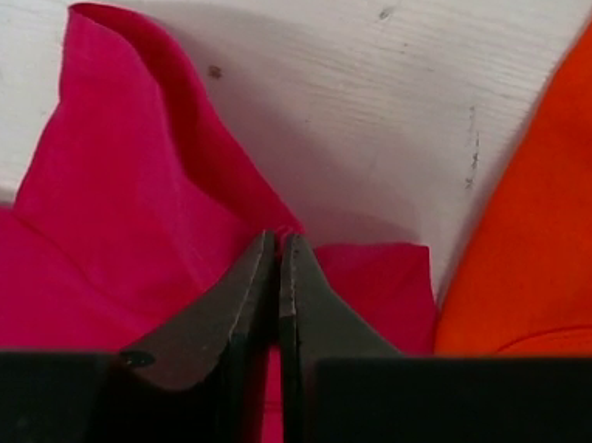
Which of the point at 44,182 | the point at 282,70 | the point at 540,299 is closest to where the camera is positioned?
the point at 540,299

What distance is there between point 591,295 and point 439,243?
0.059m

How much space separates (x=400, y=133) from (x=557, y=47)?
66 mm

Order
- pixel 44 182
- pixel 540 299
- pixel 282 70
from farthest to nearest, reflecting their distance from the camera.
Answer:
pixel 44 182, pixel 282 70, pixel 540 299

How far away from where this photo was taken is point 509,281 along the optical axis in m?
0.226

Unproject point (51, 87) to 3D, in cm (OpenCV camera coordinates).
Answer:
(-10.8, -6.0, 26.7)

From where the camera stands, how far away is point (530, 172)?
0.221m

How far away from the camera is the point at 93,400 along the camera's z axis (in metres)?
0.033

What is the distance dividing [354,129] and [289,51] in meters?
0.041

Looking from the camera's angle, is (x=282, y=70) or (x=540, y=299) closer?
(x=540, y=299)

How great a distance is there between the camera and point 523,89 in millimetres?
225

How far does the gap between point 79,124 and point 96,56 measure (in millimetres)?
30

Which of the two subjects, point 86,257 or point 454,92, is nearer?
point 454,92

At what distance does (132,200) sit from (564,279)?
0.172m

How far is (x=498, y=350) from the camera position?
231mm

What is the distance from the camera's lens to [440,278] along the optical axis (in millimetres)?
247

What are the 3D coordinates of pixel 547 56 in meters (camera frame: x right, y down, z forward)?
(0.094, -0.062, 0.221)

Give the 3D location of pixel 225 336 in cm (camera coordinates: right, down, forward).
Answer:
(-1.0, 1.6, 8.7)

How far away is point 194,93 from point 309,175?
0.057 m

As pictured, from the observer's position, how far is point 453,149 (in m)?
0.236

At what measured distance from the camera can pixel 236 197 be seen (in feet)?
0.799

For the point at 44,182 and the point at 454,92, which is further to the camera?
the point at 44,182

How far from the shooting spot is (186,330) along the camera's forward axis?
8.9 centimetres
